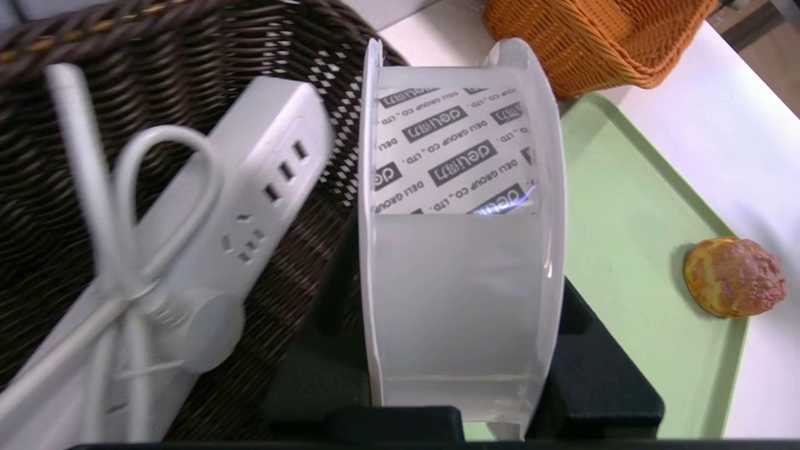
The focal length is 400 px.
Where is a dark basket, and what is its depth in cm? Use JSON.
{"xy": [170, 55], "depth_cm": 17.4}
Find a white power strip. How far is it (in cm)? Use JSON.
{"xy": [270, 138], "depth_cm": 18.4}
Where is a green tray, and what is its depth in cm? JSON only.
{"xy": [640, 217], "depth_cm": 39.5}
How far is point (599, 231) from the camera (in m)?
0.366
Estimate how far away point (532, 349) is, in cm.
7.5
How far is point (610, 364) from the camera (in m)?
0.075
